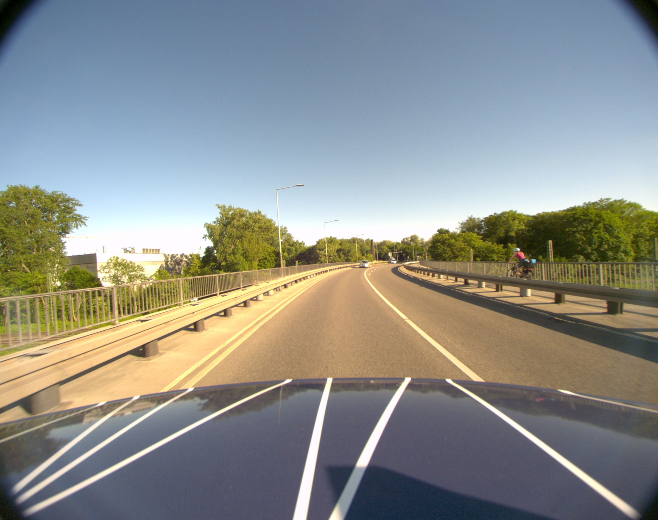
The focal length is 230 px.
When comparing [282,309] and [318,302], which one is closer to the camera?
[282,309]

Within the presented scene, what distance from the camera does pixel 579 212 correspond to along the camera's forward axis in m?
65.6

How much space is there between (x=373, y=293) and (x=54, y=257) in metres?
94.2

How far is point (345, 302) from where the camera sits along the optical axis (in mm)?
9362

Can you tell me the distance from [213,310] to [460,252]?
75177 millimetres

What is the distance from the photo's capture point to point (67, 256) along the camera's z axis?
72588 mm

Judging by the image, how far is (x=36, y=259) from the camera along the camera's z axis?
5580 cm

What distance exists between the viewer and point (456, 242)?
70624mm

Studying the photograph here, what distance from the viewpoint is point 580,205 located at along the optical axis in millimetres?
72185

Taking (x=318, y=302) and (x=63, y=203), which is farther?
(x=63, y=203)

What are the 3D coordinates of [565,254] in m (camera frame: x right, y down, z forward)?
(67.59, -2.45, 66.47)

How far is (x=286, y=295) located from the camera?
1104cm

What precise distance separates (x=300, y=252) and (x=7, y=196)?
3119 inches

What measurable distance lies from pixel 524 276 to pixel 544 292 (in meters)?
4.30

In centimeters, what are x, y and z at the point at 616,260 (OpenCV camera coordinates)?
(7978, -46, 6449)

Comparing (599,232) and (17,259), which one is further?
(599,232)

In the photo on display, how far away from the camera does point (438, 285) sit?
1371 cm

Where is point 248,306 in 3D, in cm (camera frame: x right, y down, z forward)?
(-267, 143, 751)

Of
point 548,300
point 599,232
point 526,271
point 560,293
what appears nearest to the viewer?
point 560,293

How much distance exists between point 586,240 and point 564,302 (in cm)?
8432

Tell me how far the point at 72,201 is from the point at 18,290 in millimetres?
31289

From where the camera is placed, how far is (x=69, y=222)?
231ft

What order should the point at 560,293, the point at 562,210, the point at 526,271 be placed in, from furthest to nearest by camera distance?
the point at 562,210
the point at 526,271
the point at 560,293
